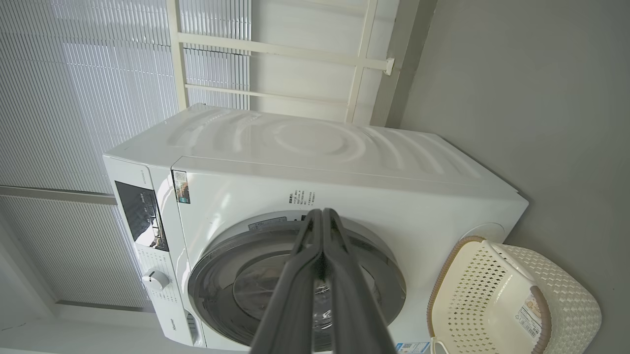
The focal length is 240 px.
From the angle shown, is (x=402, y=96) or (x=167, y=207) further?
(x=402, y=96)

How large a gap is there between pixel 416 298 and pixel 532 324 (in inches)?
9.30

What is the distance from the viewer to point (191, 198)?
1.462 feet

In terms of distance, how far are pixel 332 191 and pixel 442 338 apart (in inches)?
18.07

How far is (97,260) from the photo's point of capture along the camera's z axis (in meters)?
2.076

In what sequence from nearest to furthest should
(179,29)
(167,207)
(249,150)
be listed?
(167,207), (249,150), (179,29)

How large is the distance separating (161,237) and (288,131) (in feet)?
1.303

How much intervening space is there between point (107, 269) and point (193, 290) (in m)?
2.348

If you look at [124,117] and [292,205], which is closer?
[292,205]

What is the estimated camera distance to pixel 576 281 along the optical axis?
0.388 metres

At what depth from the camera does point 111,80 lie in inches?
53.57

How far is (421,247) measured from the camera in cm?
52.5

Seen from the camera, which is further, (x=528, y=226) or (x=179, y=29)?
(x=179, y=29)

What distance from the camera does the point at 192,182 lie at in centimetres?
42.9

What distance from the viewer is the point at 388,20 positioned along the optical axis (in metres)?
1.209

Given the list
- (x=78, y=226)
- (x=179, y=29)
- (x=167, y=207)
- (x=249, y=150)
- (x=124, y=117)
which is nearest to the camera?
(x=167, y=207)

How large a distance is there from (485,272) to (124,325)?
3.139 metres

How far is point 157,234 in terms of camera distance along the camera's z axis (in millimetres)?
491

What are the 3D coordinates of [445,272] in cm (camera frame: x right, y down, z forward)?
(30.5, 17.6, 55.4)

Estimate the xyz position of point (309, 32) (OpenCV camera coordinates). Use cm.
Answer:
(-2.1, -84.9, 122.9)

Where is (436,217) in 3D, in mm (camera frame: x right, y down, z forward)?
(248, 42, 484)

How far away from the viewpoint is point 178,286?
579mm

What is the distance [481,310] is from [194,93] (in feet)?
5.135
